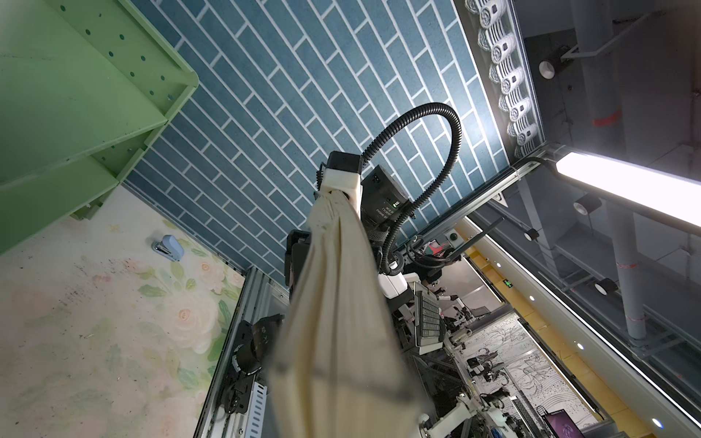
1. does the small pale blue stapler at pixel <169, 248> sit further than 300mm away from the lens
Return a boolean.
true
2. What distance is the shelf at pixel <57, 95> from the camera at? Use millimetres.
262mm
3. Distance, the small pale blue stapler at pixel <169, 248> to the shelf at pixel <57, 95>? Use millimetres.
359mm
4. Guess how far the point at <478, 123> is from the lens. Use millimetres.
662mm
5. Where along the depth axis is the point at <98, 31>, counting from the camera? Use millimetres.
343mm
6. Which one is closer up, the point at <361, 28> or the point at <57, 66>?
the point at <57, 66>
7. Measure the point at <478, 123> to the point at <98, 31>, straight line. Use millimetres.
777mm
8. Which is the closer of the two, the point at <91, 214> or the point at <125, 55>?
the point at <125, 55>
